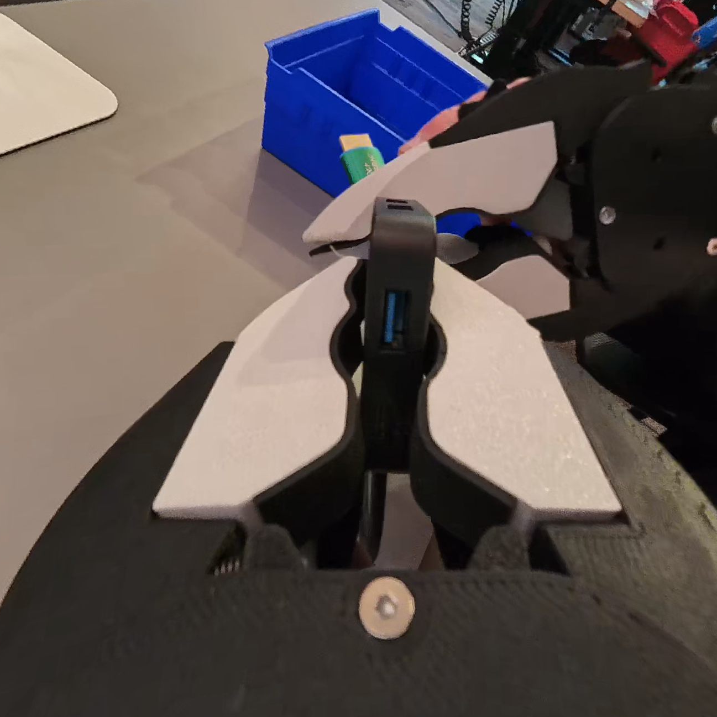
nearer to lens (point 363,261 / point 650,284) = point 363,261
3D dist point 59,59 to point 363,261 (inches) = 18
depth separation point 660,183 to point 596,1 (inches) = 47
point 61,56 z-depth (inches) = 15
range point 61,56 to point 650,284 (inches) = 20
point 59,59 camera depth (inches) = 15
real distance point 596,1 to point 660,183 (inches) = 72
